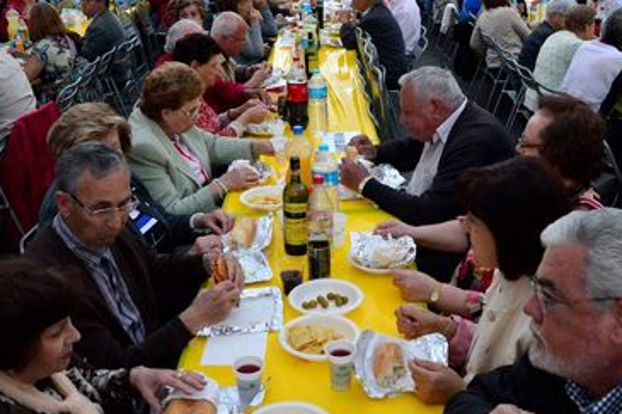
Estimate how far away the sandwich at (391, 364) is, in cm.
231.8
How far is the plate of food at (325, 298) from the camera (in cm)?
283.4
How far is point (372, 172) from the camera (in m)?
4.211
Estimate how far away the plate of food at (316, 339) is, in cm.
257.0
